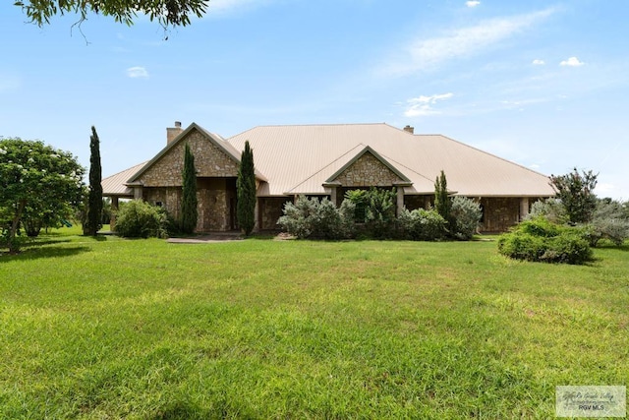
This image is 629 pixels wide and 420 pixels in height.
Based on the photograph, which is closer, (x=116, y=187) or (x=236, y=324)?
(x=236, y=324)

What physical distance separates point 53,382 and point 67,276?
528cm

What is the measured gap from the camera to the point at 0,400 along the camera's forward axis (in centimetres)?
290

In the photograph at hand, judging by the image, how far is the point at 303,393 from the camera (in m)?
2.98

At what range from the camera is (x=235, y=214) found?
23828mm

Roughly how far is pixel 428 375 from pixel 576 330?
2667 mm

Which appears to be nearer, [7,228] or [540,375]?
[540,375]

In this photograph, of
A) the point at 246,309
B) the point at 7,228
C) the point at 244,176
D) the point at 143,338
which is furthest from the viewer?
the point at 244,176

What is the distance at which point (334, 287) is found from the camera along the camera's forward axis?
6633mm

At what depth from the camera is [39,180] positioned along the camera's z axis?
451 inches

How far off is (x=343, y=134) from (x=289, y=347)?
82.5 ft

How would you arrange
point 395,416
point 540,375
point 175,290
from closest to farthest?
1. point 395,416
2. point 540,375
3. point 175,290

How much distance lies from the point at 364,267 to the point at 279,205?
14.5m

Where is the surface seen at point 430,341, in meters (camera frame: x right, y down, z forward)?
(1.36, 1.54, 3.97)

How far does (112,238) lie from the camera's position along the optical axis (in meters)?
17.2

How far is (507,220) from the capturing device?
2277 centimetres

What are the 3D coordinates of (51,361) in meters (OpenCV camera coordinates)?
(-2.73, 1.57, 3.53)

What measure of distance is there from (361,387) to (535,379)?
1689 millimetres

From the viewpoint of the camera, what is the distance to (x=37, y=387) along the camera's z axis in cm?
309

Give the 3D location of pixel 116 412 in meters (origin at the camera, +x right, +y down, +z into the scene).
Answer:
(-1.63, 1.67, 2.80)

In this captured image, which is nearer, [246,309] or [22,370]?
[22,370]

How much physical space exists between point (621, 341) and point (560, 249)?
6.67m

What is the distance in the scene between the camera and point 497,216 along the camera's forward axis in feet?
74.8
